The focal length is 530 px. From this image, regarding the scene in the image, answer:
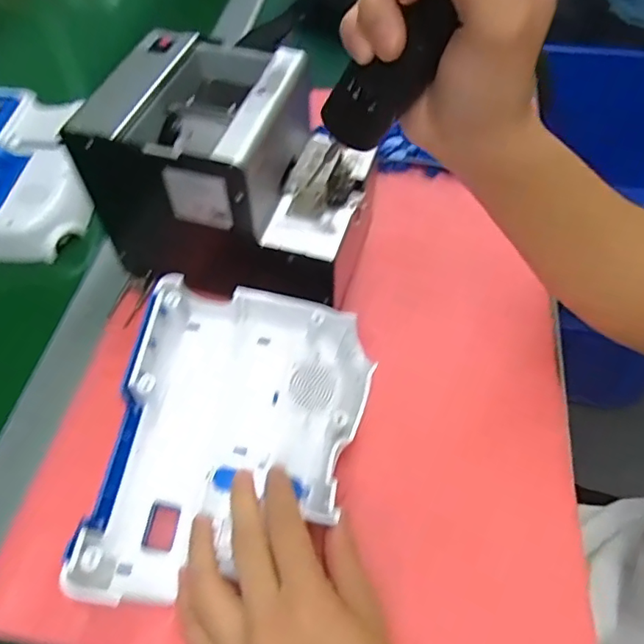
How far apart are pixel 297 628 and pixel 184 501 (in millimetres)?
110

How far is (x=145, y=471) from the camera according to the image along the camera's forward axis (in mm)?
331

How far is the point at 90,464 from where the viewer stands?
346 millimetres

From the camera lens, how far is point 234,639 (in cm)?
25.4

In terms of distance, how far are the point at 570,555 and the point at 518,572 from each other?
34 millimetres

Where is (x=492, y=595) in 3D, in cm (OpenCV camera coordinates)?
(10.4, 16.7, 32.3)

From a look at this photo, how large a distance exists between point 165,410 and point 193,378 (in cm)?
2.7

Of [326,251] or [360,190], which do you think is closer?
[326,251]

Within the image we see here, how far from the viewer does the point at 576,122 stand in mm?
1094

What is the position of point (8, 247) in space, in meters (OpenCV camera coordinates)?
(-0.269, -0.064, 0.454)

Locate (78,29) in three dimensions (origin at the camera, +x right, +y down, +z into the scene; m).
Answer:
(-0.721, -0.865, 1.567)

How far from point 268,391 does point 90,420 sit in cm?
12.5

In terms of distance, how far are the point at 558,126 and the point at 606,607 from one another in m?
0.991

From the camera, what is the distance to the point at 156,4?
2130mm

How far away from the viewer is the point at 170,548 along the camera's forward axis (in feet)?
1.019

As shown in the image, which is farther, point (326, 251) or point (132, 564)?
point (326, 251)

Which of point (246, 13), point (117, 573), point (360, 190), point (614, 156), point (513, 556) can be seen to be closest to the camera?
point (117, 573)

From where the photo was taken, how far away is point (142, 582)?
300 millimetres

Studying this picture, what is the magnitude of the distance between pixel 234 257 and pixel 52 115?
10.25 inches

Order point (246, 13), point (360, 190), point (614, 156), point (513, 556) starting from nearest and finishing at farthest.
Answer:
1. point (513, 556)
2. point (360, 190)
3. point (246, 13)
4. point (614, 156)

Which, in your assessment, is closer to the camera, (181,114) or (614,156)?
(181,114)

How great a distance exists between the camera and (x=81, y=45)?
1586mm

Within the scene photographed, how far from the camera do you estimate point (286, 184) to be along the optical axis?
1.302ft
